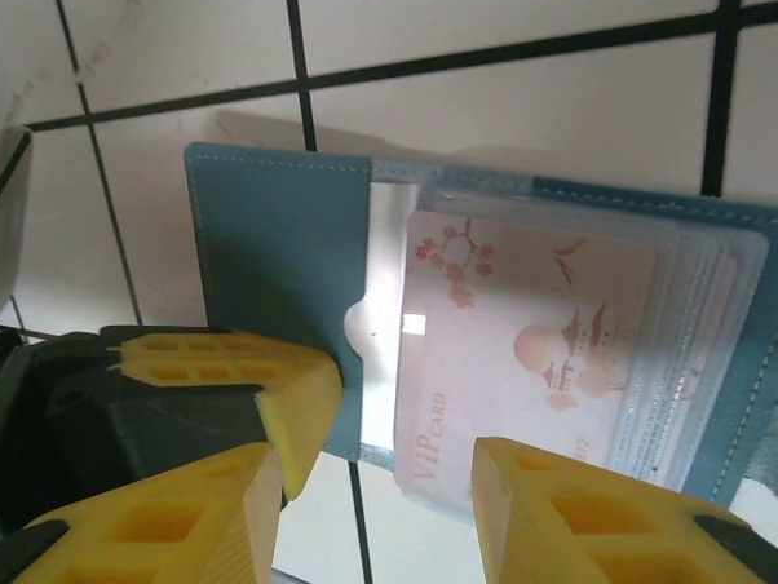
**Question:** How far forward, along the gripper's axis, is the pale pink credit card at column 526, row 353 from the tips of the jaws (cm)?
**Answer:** 3.5 cm.

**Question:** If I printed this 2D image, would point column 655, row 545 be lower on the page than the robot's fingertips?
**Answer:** Yes.

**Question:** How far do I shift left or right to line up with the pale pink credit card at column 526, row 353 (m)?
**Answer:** Right by 0.037 m.

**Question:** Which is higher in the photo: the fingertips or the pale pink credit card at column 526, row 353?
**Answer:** The pale pink credit card at column 526, row 353.

